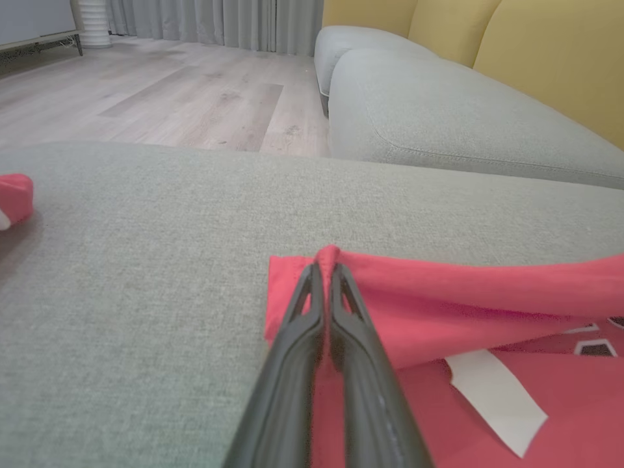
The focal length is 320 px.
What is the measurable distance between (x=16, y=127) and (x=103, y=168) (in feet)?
4.486

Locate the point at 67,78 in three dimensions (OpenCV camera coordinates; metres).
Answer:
(-1.353, -0.863, 1.788)

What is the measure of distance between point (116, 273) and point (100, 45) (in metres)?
3.214

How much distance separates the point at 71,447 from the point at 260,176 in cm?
21.9

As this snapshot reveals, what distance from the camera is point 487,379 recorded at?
130mm

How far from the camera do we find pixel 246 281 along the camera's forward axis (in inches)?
6.77

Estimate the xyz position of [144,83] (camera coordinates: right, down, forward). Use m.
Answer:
(-0.947, -0.854, 1.848)

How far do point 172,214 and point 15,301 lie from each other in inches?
3.77

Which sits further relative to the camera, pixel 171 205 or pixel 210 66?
pixel 210 66

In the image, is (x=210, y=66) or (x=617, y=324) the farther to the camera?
(x=210, y=66)

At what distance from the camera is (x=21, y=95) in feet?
4.909

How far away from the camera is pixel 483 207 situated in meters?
0.263

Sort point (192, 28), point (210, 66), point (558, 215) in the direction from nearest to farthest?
point (558, 215), point (210, 66), point (192, 28)

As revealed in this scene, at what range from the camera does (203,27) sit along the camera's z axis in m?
3.114

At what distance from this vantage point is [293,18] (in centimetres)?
305.1

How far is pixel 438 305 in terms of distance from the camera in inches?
5.77

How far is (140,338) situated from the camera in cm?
14.0
